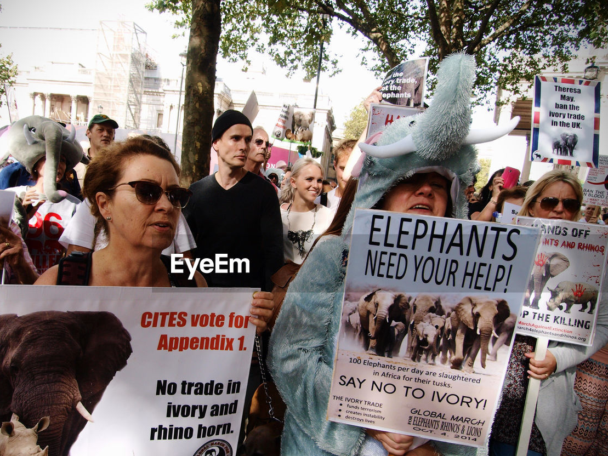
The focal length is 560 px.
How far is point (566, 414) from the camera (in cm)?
171.2
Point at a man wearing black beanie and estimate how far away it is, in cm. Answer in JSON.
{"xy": [235, 227], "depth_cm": 218.0}
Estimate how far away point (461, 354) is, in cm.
103.4
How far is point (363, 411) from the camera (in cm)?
106.2
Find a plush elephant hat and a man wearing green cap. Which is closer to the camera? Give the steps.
Plush elephant hat: at (430, 142), depth ≈ 105.2 cm
Man wearing green cap: at (100, 133), depth ≈ 286.4 cm
Depths: 105.2 < 286.4
Closer: plush elephant hat
